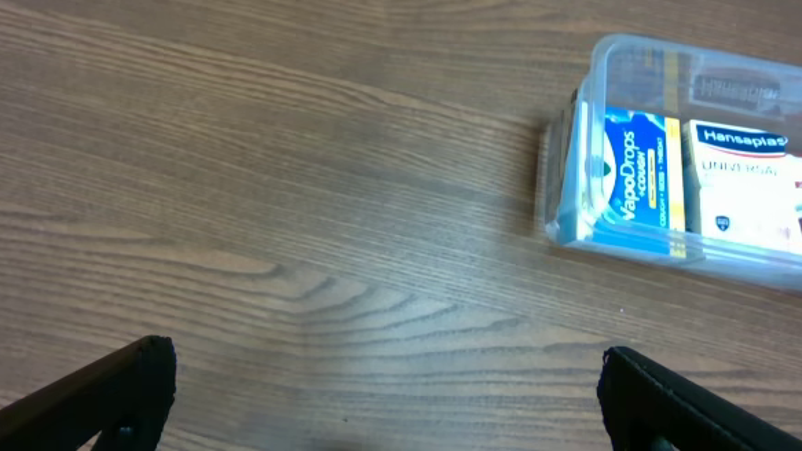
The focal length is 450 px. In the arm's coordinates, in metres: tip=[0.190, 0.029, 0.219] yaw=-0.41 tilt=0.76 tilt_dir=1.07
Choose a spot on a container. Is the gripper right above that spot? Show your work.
Container: pixel (678, 81)
Where the gripper would land: (354, 347)
Error right in the image ≈ 0.225 m
Error up in the image ≈ 0.183 m
Image right, in the arm's axes = (cos(yaw), sin(yaw)) = (cos(-0.41), sin(-0.41)) = (0.917, -0.399)
Image up, in the arm's axes = (-sin(yaw), cos(yaw)) = (0.399, 0.917)
Move = error right × image right + error up × image up = 0.225 × (0.917, -0.399) + 0.183 × (0.399, 0.917) = (0.279, 0.078) m
Goal = tip + move = (0.190, 0.029) + (0.279, 0.078) = (0.469, 0.107) m
Length of the move = √(0.279² + 0.078²) = 0.290 m
Lined up (within 0.02 m)? 0.290 ≥ 0.02, so no
